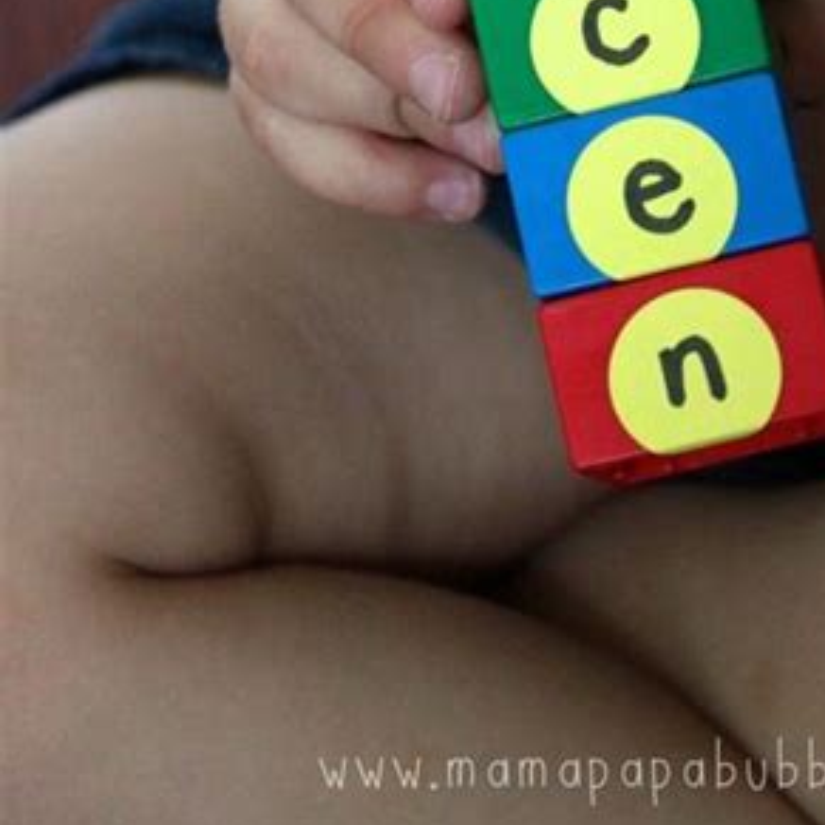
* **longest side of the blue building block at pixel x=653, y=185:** 1.2 inches
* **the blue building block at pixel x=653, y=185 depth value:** 17.6 inches
